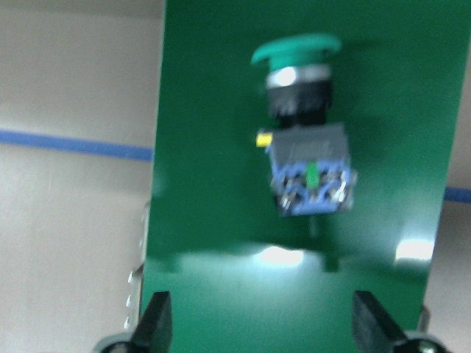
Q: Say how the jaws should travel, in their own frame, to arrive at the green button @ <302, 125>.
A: Looks like 0.017 m to the right, 0.082 m up and 0.003 m forward.
